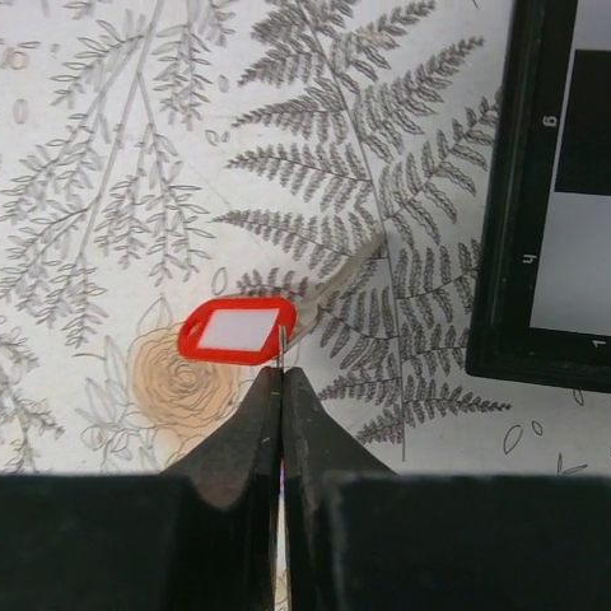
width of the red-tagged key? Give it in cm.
2.2 cm
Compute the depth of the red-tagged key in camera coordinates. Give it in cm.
17.6 cm
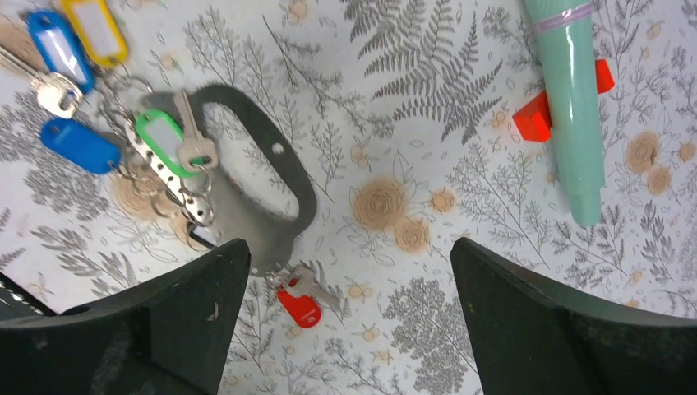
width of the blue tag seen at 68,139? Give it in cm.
2.3 cm
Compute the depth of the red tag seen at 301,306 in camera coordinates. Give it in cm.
29.5 cm
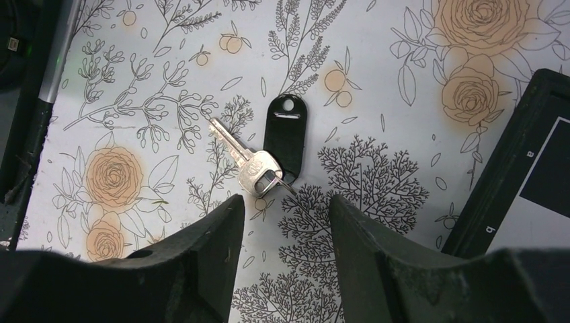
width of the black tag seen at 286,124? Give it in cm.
2.1 cm
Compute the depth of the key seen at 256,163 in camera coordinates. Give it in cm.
15.8 cm
